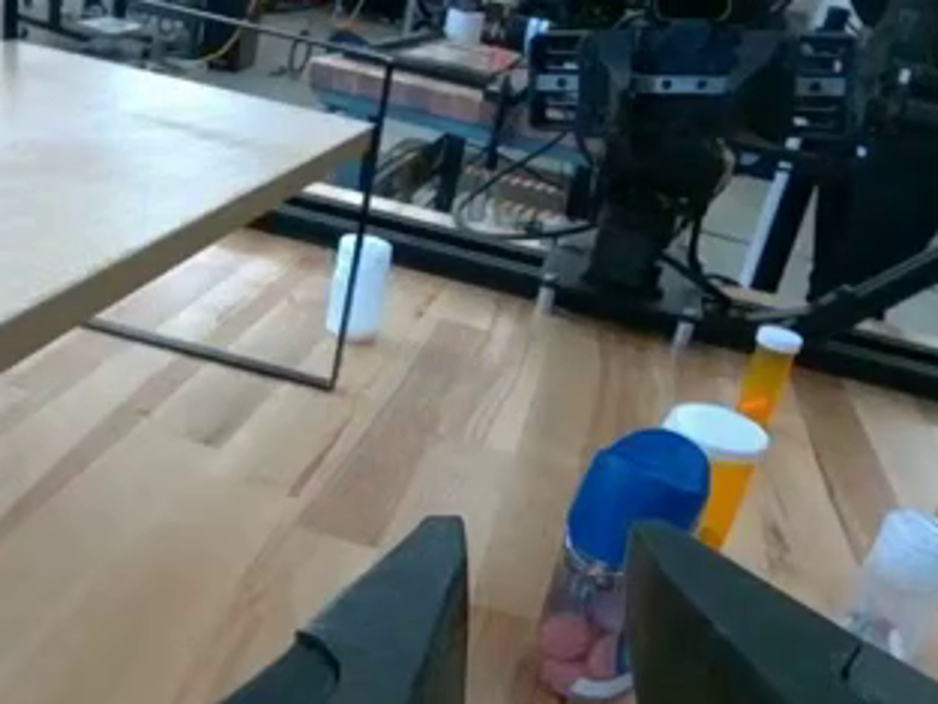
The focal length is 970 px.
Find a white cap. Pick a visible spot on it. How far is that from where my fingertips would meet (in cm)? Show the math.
Where the fingertips would meet: at (564, 568), depth ≈ 11.0 cm
White cap: at (738, 429), depth ≈ 43.5 cm
Ahead = object depth - fingertip depth = 43.5 - 11.0 = 32.5 cm
Right of the fingertips ≈ 10.8 cm
Down from the fingertips ≈ -0.5 cm
Total distance = √(ahead² + right² + down²) = √(32.5² + 10.8² + (-0.5)²) = 34.3 cm
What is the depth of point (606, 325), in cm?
73.9
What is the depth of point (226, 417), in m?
0.49
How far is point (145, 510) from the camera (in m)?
0.40
